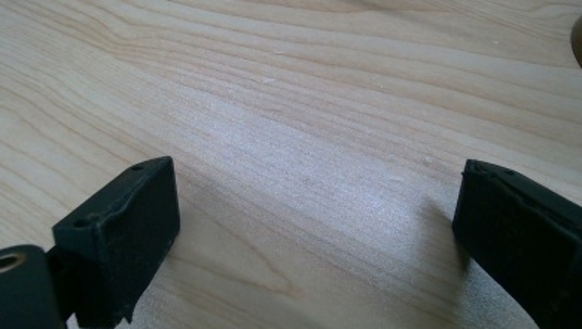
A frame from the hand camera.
Of the spot at pixel [558, 42] and the spot at pixel [317, 319], which lies nearer to the camera?
1. the spot at pixel [317, 319] 2. the spot at pixel [558, 42]
-> 1.
How far from the spot at pixel [349, 316] is the spot at pixel [232, 285]?
1. 3.3 cm 2. 1.8 cm
-> 1.
Distance from the spot at pixel [558, 42] to the spot at pixel [29, 154]?
1. 10.7 cm 2. 20.9 cm
-> 2.
Looking at this photo, would you say the spot at pixel [29, 154] is nearer to the camera than the spot at pixel [349, 316]?
1. Yes 2. No
-> 2.
In this picture, how far from the camera is the spot at pixel [256, 61]?
1. 21.1 cm 2. 34.7 cm 3. 7.8 cm 4. 12.9 cm
-> 4.
